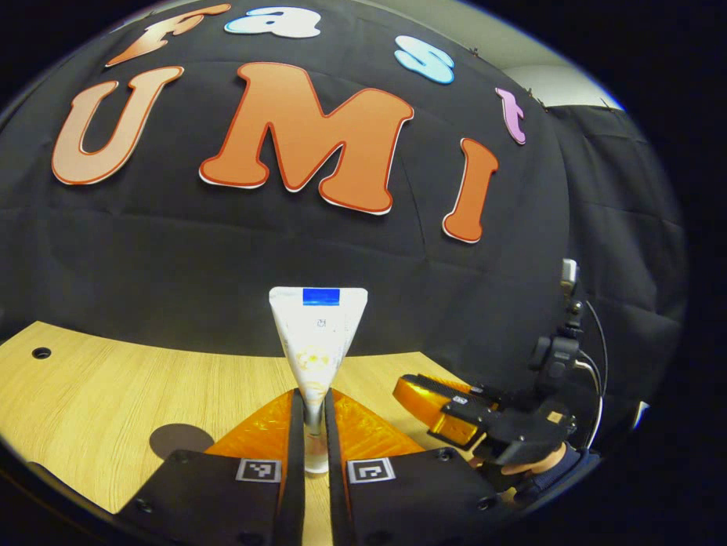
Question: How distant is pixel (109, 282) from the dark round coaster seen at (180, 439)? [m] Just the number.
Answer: 0.394

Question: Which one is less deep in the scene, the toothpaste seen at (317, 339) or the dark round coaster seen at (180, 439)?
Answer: toothpaste

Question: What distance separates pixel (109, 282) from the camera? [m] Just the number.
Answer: 0.313

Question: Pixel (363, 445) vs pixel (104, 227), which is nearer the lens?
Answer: pixel (363, 445)

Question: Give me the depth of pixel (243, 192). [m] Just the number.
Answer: 0.410

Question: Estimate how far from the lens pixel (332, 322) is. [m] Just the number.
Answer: 0.129

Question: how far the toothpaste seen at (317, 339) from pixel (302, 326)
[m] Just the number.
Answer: 0.011

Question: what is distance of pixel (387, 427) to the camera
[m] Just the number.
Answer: 0.092

